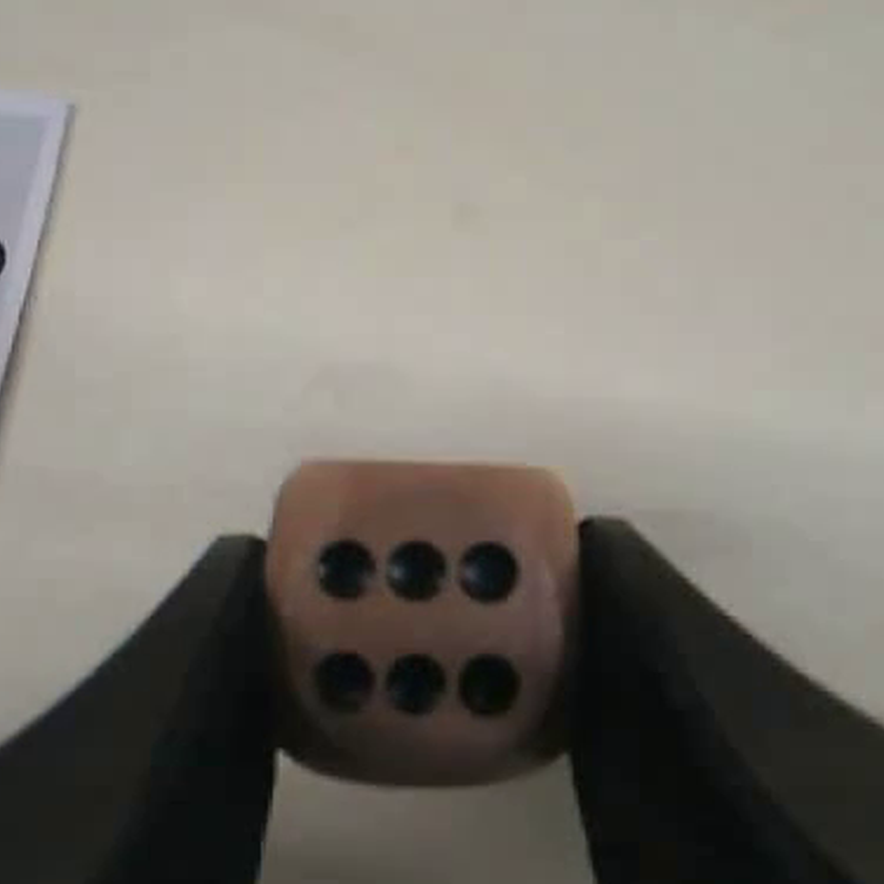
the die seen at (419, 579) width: 3cm
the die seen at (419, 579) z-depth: 11cm
